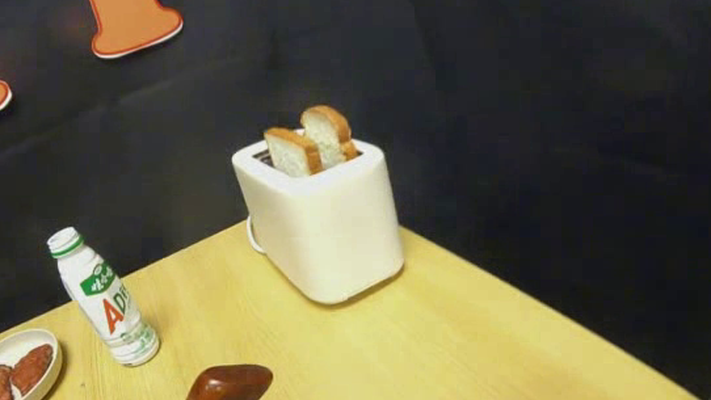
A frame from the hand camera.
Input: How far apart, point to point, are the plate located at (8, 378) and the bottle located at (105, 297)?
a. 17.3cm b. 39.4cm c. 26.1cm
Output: c
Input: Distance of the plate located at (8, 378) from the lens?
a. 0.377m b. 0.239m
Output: a
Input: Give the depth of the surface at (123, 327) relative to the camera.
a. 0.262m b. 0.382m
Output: b
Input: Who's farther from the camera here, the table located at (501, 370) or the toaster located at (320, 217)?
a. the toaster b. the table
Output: a
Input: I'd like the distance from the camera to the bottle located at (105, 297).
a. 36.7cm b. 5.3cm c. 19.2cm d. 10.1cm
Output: a
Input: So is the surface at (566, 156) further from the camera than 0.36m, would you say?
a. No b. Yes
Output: b
